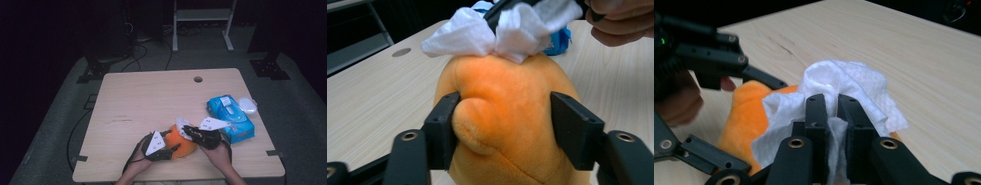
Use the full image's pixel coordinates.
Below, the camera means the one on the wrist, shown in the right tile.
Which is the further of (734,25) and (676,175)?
(734,25)

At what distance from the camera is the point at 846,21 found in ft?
1.583

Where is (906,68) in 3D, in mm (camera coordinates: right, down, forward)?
(145, -40, 337)

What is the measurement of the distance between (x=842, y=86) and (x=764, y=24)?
1.383ft

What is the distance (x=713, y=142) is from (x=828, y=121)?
0.630ft

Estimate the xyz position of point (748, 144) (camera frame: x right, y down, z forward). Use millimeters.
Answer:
(-38, 28, 108)

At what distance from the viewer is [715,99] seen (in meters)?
0.278

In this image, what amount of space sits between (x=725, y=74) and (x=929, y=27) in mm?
463

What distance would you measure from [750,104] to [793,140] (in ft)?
0.209

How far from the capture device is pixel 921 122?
0.251 m

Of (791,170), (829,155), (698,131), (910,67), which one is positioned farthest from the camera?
(910,67)

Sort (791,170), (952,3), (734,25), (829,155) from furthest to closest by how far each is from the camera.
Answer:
(952,3), (734,25), (829,155), (791,170)

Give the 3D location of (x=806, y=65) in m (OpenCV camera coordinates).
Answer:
(-0.018, -0.045, 0.342)

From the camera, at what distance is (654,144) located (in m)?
0.105

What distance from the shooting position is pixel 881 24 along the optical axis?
470 mm

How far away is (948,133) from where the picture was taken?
23.8 centimetres

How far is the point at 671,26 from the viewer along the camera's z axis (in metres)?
0.145

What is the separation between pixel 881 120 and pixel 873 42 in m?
0.335

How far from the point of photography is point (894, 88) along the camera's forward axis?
298mm

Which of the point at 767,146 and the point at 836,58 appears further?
the point at 836,58

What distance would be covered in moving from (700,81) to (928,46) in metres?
0.391

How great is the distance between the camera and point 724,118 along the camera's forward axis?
252mm

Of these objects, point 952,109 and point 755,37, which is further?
point 755,37
